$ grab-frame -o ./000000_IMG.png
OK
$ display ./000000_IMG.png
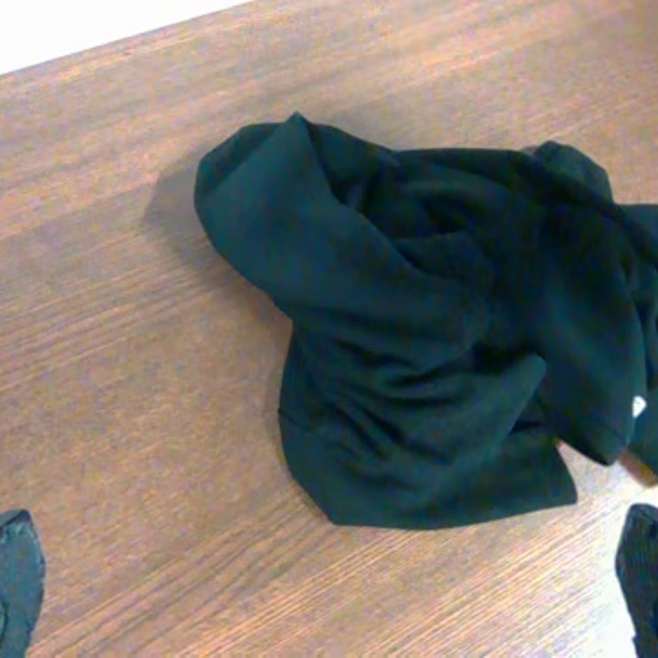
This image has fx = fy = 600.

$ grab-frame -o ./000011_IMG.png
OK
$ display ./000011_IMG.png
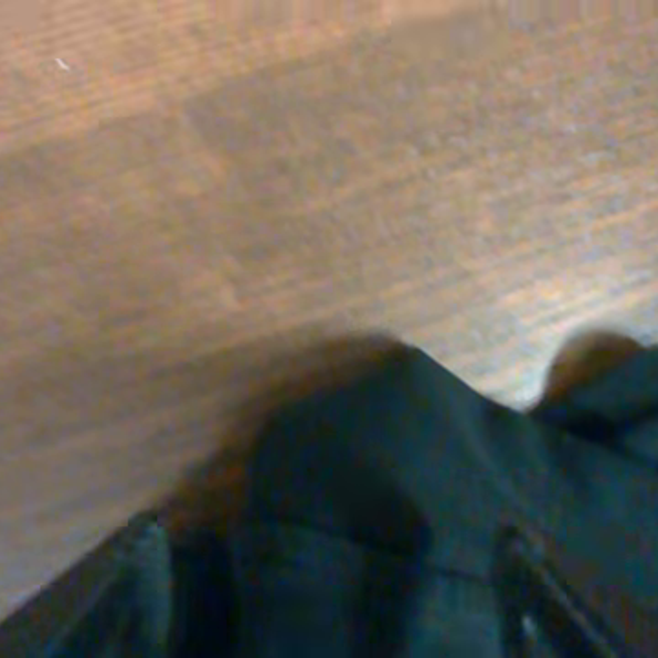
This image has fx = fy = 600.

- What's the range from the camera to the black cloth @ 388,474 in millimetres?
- 138 mm
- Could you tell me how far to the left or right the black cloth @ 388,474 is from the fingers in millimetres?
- 13 mm to the right
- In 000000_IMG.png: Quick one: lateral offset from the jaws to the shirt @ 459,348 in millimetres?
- 68 mm to the right
